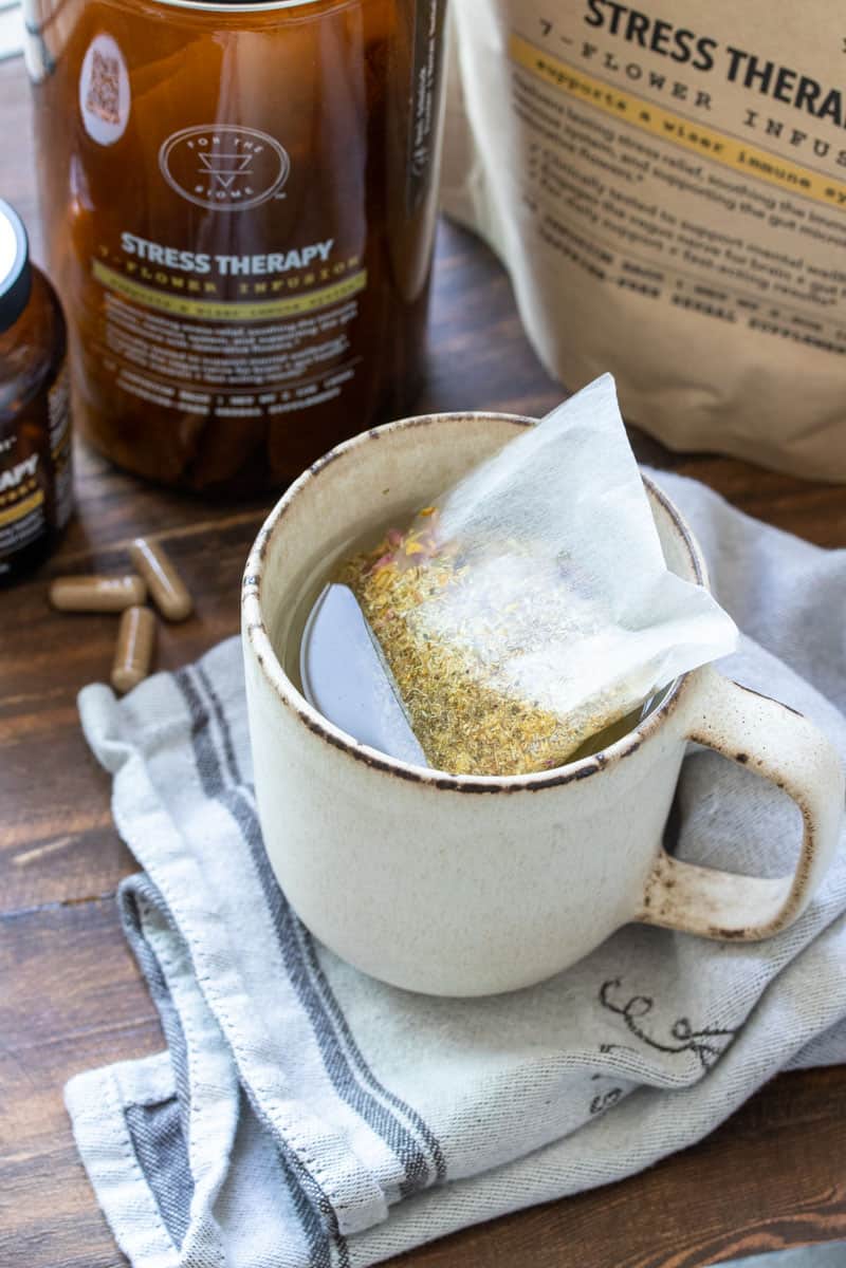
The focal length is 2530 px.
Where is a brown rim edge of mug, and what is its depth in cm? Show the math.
Location: (393, 763)
Opposite edges: (249, 554), (641, 741)
Size in pixels = √((641 - 249)² + (741 - 554)²) = 434 px
Physical size ≈ 7.4 cm
Depth = focal length × physical size / size in pixels = 2530 × 7.4 / 434 = 43.1 cm
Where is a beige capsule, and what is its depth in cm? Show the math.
Location: (96, 594)
Opposite edges: (49, 595), (146, 591)
Size in pixels = √((146 - 49)² + (595 - 591)²) = 97 px
Physical size ≈ 2.1 cm
Depth = focal length × physical size / size in pixels = 2530 × 2.1 / 97 = 54.8 cm
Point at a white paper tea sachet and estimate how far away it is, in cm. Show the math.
Location: (523, 607)
Opposite edges: (380, 743), (642, 488)
Size in pixels = √((642 - 380)² + (743 - 488)²) = 366 px
Physical size ≈ 6.6 cm
Depth = focal length × physical size / size in pixels = 2530 × 6.6 / 366 = 45.6 cm
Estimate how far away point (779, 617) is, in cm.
53.8
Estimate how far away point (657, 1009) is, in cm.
48.7
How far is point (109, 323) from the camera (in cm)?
54.4
